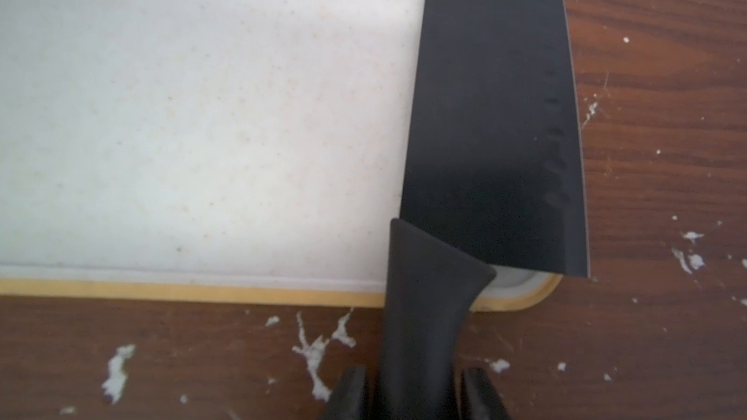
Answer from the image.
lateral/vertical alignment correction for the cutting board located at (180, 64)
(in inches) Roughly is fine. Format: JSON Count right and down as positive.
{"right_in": -3, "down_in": -3}
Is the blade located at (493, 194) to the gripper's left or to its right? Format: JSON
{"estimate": "right"}
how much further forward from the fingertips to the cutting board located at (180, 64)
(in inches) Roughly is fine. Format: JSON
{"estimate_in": 3}
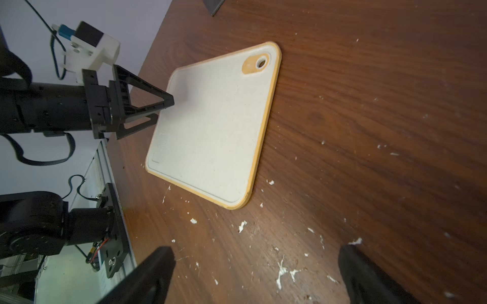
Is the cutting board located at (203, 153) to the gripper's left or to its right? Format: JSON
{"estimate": "left"}
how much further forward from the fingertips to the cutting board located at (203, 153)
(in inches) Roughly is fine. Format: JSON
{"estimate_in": 6}
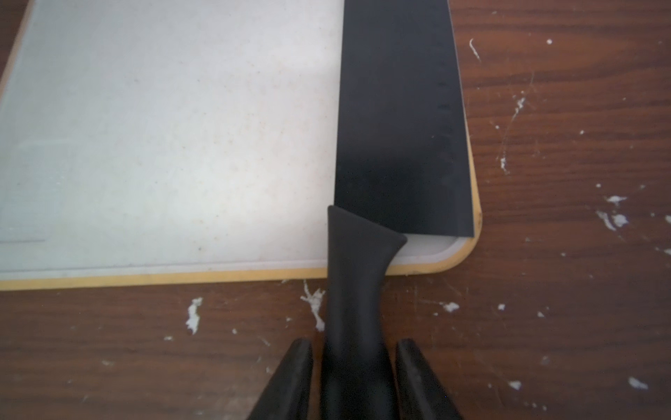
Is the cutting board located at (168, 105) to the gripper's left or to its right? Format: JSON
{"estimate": "left"}
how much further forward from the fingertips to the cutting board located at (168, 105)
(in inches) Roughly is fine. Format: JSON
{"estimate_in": 3}
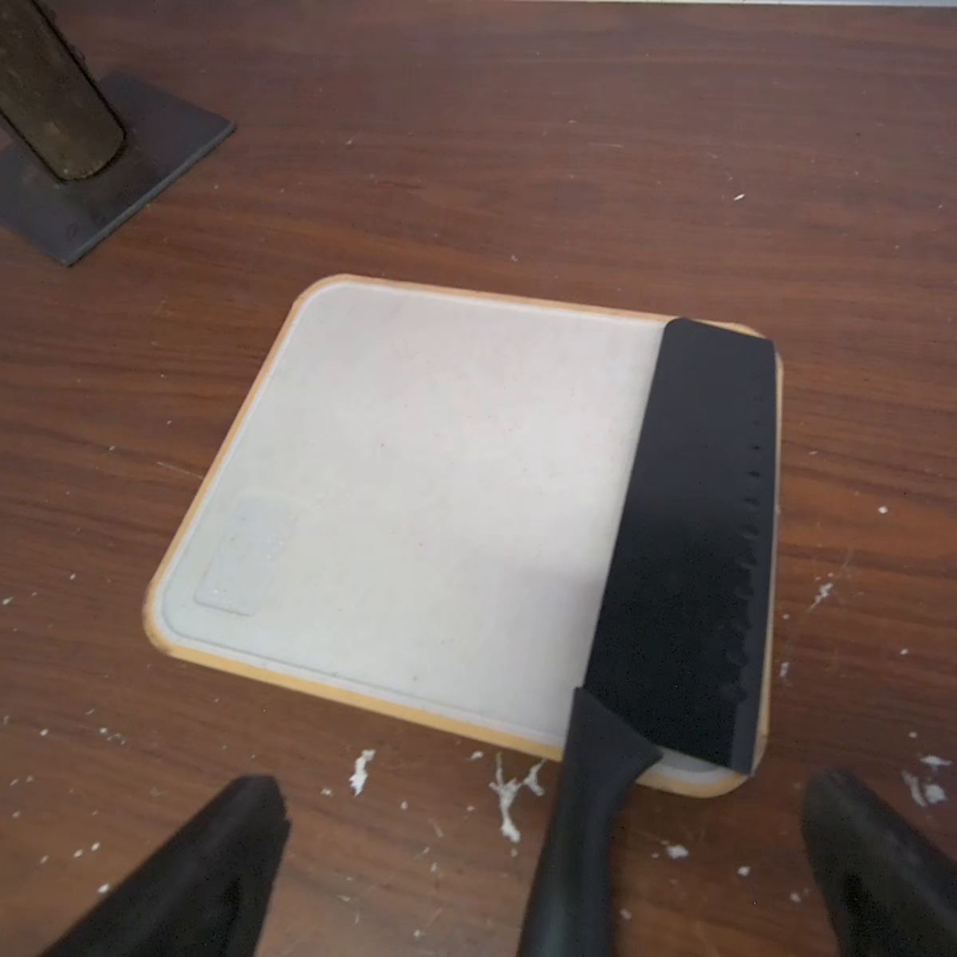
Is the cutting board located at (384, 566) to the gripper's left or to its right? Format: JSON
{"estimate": "left"}
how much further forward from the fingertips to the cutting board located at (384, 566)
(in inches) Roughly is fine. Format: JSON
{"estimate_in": 5}
